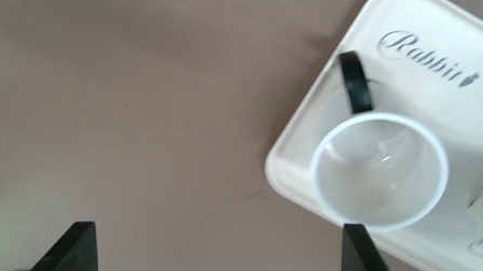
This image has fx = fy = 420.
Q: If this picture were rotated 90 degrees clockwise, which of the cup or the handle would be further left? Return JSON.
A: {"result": "the cup"}
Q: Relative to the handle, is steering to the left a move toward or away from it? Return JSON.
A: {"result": "away from"}
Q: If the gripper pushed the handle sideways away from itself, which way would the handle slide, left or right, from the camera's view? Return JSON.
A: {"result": "right"}
